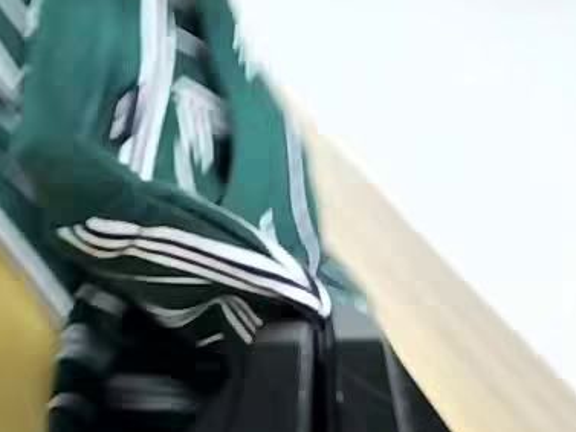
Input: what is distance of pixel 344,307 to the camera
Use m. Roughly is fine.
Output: 0.08
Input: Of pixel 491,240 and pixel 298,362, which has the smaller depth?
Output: pixel 298,362
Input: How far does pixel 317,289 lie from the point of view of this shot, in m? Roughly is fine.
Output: 0.09
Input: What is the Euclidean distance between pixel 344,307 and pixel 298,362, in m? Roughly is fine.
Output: 0.02
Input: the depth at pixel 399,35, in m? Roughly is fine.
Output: 0.74
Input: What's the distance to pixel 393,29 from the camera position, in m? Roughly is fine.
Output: 0.74
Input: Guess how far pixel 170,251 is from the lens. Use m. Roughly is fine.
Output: 0.11
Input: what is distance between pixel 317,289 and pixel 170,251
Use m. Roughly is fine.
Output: 0.04
